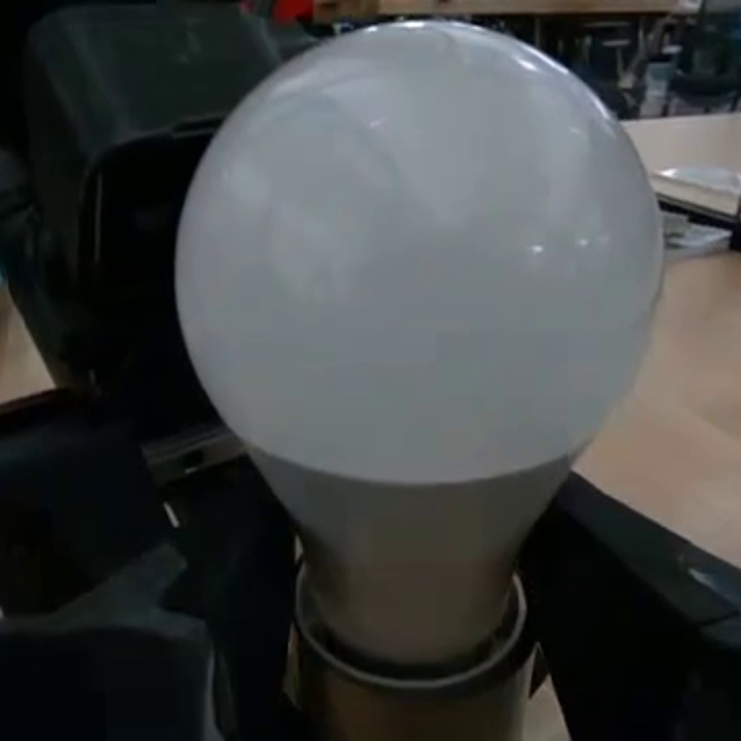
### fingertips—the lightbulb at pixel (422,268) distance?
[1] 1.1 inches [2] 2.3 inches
[2] 2.3 inches

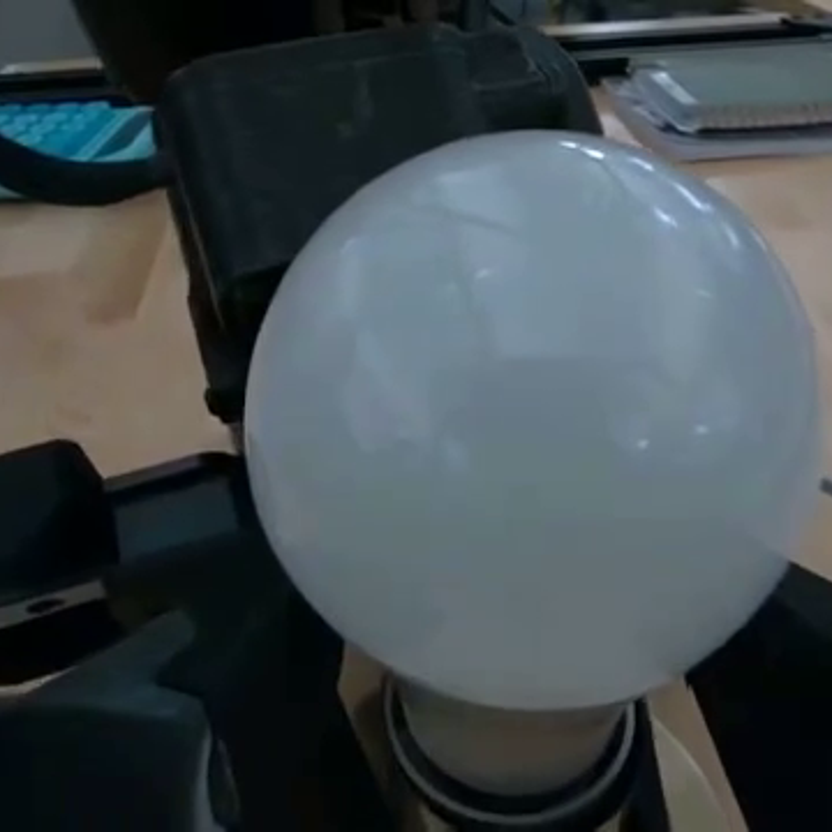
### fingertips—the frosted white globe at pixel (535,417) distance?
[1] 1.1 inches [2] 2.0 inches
[2] 2.0 inches

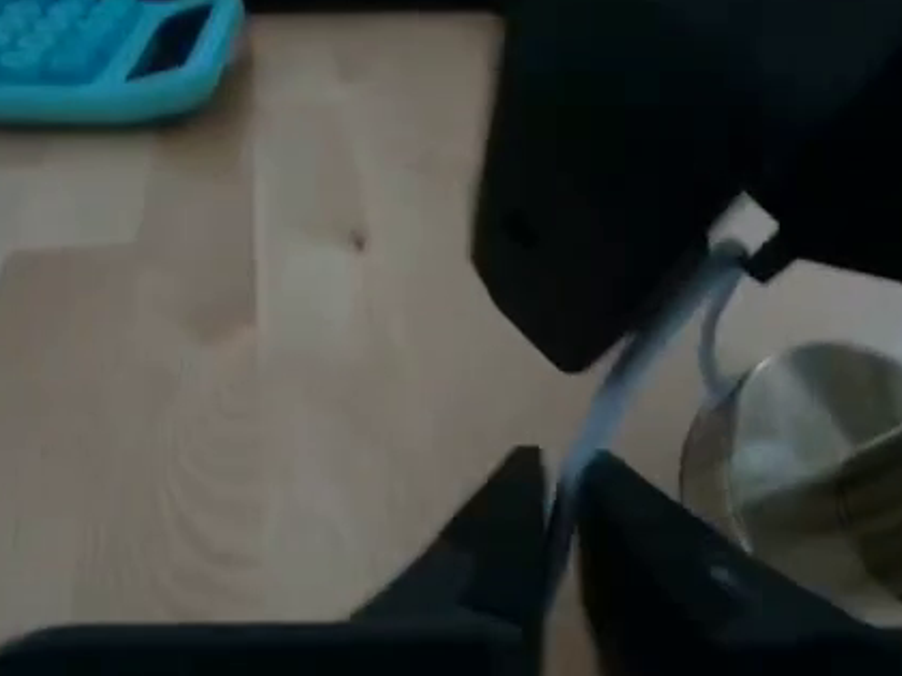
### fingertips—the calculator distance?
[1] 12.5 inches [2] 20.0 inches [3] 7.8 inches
[1] 12.5 inches

